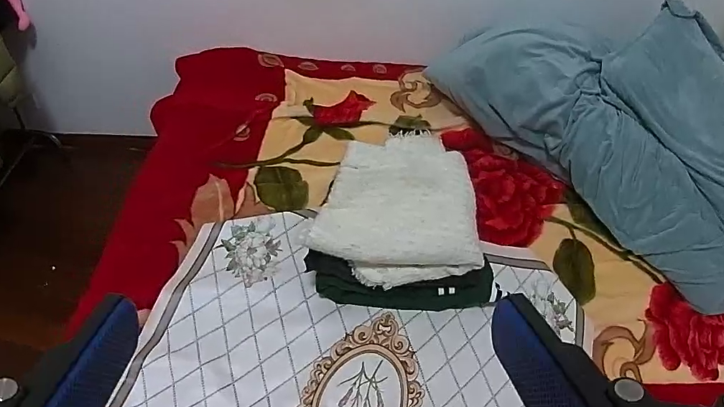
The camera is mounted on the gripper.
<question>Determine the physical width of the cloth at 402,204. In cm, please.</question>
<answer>around 29.8 centimeters</answer>
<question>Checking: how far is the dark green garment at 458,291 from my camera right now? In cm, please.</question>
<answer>around 79.0 centimeters</answer>
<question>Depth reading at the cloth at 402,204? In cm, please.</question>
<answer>around 77.6 centimeters</answer>
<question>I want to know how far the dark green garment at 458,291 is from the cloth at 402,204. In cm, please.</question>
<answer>around 21.2 centimeters</answer>
